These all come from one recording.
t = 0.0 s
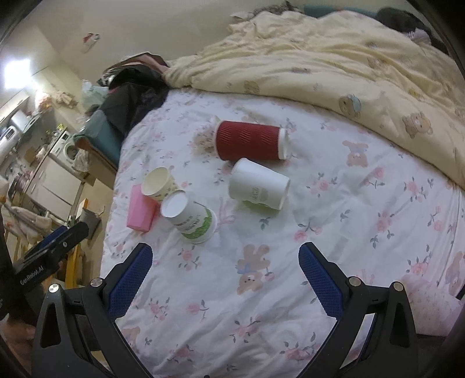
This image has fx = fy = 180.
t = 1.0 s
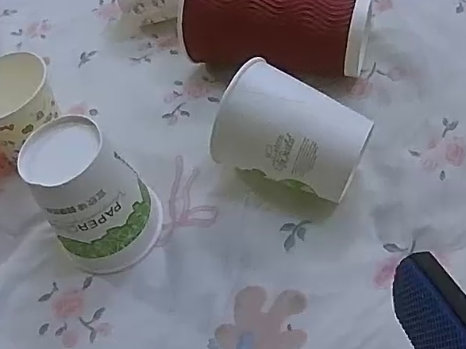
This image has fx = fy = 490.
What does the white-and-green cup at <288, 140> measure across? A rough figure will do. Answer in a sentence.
A grasp on the white-and-green cup at <288, 140> requires a jaw opening of about 6 centimetres.
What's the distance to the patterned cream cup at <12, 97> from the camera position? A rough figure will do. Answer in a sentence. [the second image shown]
Seen from the camera, the patterned cream cup at <12, 97> lies at a depth of 33 centimetres.
